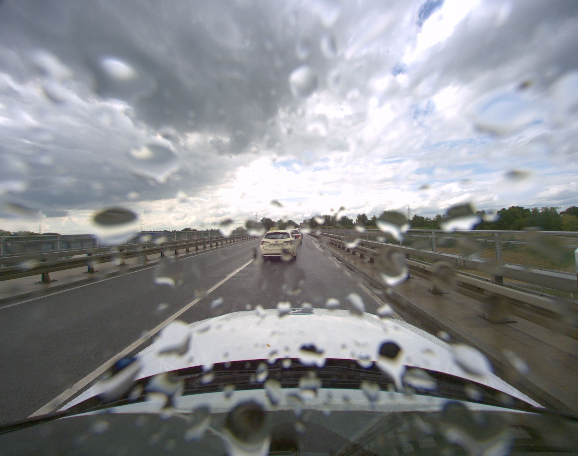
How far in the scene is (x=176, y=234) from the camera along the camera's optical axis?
61.4 ft

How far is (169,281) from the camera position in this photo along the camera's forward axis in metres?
6.46

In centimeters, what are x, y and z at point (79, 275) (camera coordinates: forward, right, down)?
(702, -694, 156)

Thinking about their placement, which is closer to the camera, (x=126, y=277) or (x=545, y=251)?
(x=126, y=277)

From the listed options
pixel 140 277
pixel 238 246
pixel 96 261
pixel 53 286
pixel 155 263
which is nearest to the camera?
pixel 53 286

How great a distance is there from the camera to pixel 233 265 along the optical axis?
8973mm

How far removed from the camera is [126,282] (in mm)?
6303

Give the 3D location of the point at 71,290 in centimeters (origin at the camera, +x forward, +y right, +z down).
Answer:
(563, -576, 164)

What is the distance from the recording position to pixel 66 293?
5.32 meters

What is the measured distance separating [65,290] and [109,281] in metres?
0.96

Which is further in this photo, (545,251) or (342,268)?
(545,251)

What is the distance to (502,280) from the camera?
31.3m

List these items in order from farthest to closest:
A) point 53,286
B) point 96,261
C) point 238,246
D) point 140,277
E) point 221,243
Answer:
point 221,243
point 238,246
point 96,261
point 140,277
point 53,286

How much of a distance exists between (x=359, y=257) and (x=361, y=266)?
6.45ft

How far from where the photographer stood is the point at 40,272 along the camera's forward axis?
5802mm

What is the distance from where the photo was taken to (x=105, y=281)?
21.3ft

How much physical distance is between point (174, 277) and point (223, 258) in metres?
4.06

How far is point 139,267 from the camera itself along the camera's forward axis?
343 inches

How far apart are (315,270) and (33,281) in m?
8.50

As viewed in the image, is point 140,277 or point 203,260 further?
point 203,260

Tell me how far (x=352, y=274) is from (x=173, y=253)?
1137 cm

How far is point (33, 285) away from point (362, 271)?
31.1 ft

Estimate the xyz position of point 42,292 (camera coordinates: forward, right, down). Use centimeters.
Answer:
(541, -627, 162)
